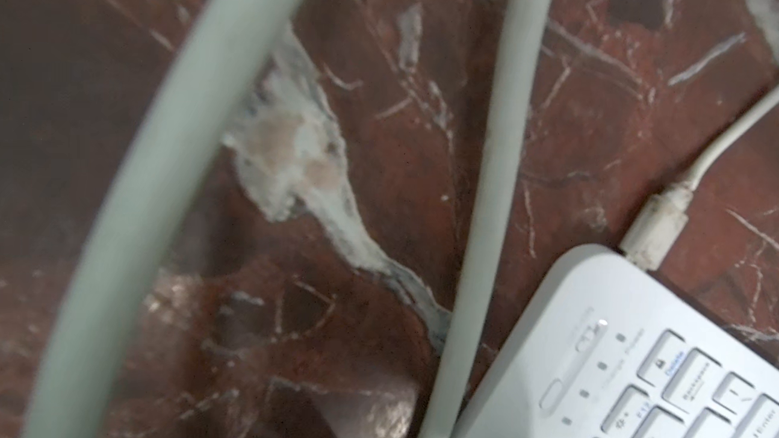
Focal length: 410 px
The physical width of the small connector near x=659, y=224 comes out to 1.1 cm.
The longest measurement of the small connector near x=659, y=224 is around 2.1 cm.
